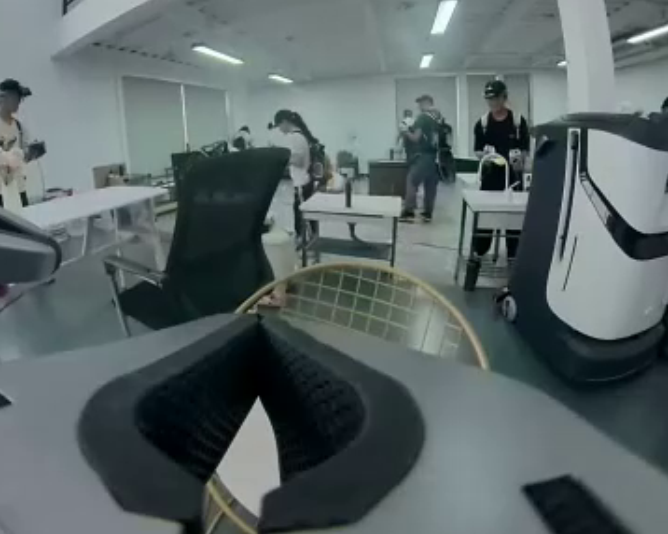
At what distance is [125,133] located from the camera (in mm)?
3447

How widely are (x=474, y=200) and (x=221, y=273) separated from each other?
183.3cm

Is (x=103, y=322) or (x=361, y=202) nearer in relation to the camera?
(x=103, y=322)

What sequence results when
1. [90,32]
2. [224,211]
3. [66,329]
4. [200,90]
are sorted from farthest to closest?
[200,90] → [90,32] → [66,329] → [224,211]

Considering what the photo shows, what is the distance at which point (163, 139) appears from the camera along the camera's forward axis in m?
4.290

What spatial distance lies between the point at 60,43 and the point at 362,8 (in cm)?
397.8

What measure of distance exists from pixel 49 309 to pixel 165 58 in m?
4.841

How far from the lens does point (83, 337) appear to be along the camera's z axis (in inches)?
49.40

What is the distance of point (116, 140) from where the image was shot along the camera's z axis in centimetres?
333.4

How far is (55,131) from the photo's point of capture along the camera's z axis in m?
2.318

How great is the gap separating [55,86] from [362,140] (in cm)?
578.4

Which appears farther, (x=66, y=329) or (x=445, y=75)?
(x=445, y=75)

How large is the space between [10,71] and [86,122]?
1353mm

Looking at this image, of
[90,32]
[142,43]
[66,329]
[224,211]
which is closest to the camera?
[224,211]

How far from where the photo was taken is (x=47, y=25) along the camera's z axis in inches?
59.50

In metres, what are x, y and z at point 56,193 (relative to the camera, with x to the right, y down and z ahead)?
(-3.199, -0.645, 2.244)

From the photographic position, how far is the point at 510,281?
158.3 centimetres

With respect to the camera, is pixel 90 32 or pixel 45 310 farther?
pixel 90 32

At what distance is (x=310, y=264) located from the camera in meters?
2.370

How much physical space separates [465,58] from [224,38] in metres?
4.684

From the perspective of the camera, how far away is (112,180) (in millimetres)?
3308

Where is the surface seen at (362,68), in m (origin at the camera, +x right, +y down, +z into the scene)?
(0.760, -3.804, 4.744)

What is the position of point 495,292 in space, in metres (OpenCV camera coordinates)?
(1.041, 0.200, 1.860)
